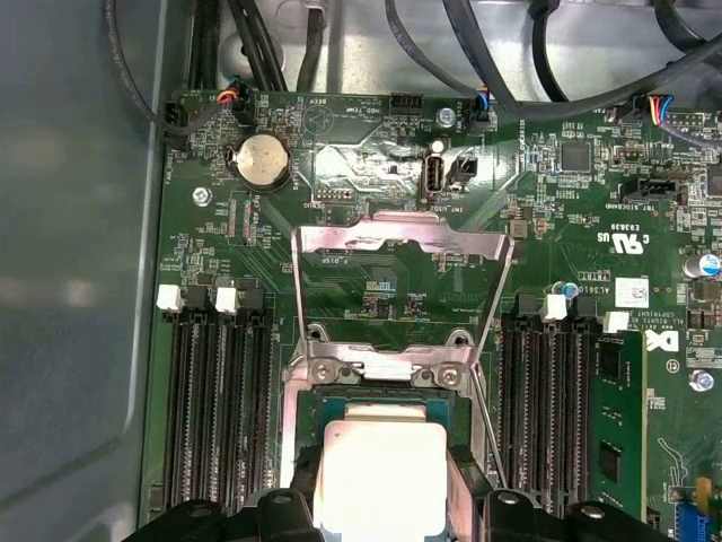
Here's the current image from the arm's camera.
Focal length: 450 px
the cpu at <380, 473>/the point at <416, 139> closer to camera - the cpu at <380, 473>
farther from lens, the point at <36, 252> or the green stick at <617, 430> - the green stick at <617, 430>
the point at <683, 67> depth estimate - 16.4 cm
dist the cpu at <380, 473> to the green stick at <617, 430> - 8.0 cm
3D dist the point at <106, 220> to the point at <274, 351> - 7.3 cm
